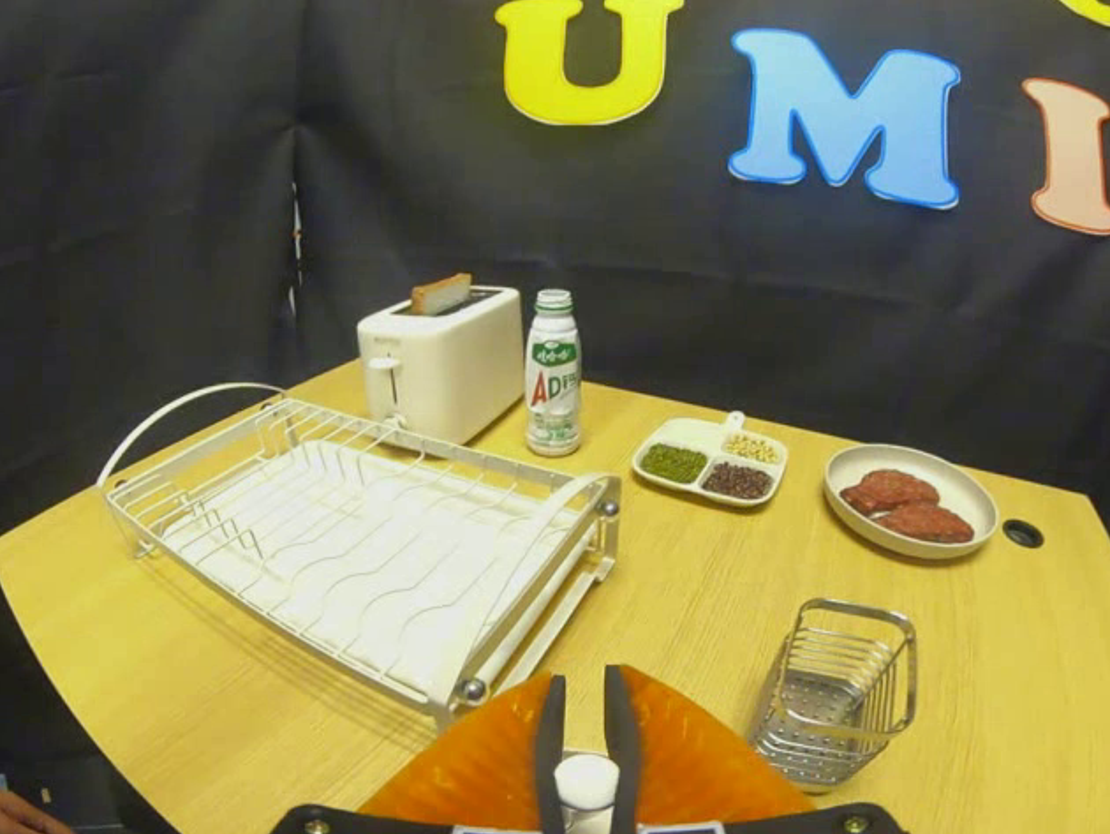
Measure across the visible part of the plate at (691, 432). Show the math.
Actual size ≈ 15.7 cm
Edge pixels: (649, 437), (782, 472)
Size in the image = √((782 − 649)² + (472 − 437)²) = 138 px
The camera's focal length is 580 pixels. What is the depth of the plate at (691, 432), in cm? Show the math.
Depth = focal length × actual size / size in the image = 580 × 15.7 / 138 = 66.0 cm
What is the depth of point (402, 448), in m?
0.618
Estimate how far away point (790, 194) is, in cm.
72.1
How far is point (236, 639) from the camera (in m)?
0.353
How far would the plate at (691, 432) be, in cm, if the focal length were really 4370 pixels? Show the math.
Depth = focal length × actual size / size in the image = 4370 × 15.7 / 138 = 497.2 cm
